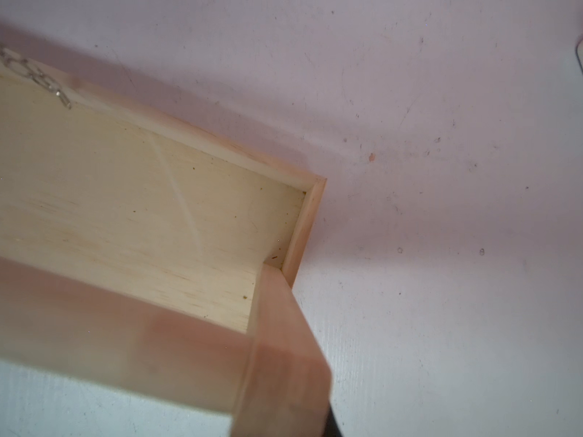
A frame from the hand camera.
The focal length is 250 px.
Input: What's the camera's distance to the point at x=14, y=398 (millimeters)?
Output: 176 millimeters.
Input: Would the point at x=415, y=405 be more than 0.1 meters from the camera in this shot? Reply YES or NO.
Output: YES.
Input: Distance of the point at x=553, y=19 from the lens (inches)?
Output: 8.8 inches.
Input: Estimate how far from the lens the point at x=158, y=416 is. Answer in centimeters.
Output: 18.4 centimeters.
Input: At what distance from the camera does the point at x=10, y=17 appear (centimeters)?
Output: 18.0 centimeters.
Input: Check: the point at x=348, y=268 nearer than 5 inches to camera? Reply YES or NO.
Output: NO.
